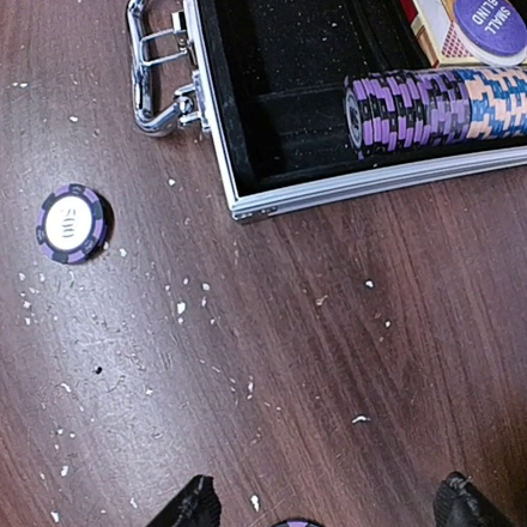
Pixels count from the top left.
If the image is split into two equal columns numbered 0 and 1 from the right, which holds the metal handle at column 181, row 113, column 1 or column 0?
1) column 0
2) column 1
2
Hit the metal handle at column 181, row 113 sideways toward the nearest side edge of the frame. Which way is that, right or left?
1) right
2) left
2
